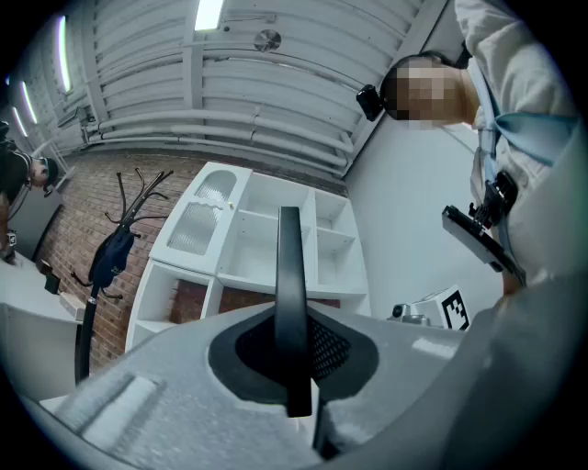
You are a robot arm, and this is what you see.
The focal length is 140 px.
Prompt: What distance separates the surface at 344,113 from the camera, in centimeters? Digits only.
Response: 117.4

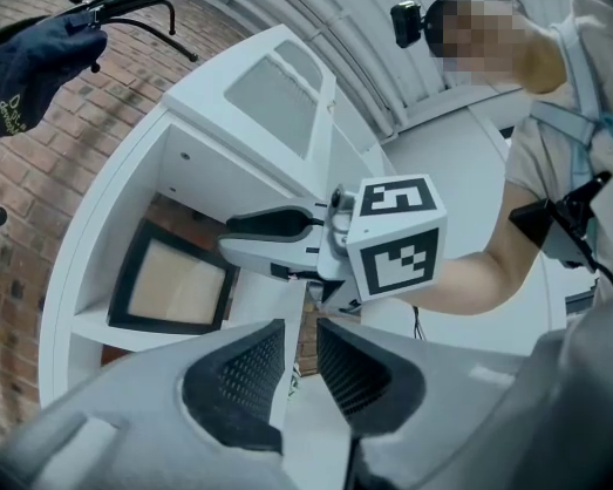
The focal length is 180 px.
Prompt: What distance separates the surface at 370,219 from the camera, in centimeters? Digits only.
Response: 11.0

